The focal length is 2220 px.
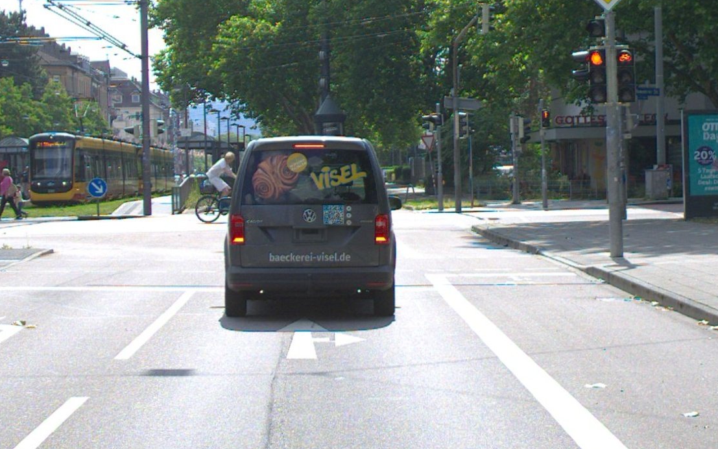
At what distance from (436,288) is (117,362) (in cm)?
1085

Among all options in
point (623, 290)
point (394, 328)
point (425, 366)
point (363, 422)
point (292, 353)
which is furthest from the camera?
point (623, 290)

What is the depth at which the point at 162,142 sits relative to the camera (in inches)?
2930

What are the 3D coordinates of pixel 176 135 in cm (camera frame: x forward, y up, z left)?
(7451, 297, 612)

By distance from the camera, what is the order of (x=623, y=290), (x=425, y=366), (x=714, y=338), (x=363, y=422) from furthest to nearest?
(x=623, y=290) → (x=714, y=338) → (x=425, y=366) → (x=363, y=422)

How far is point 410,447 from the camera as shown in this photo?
12143 mm

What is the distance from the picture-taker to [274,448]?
12.2m

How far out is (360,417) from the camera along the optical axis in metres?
13.6

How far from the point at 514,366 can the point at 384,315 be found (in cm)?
604

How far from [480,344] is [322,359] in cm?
194

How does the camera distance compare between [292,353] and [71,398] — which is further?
[292,353]

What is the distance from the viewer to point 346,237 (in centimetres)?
2201

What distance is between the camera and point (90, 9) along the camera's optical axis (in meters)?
73.9

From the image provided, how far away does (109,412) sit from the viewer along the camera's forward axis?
1384cm

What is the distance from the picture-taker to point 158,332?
67.5 feet

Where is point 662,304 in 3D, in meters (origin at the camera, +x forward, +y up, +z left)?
(24.60, -0.88, -3.36)

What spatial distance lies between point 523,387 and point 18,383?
11.8 ft

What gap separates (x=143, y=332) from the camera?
20584 millimetres

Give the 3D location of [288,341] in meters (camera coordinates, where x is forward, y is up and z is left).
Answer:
(19.50, -1.02, 0.61)

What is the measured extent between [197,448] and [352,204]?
9994mm

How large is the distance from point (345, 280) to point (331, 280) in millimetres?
143

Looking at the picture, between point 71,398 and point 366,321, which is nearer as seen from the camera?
point 71,398

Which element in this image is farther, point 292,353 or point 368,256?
point 368,256
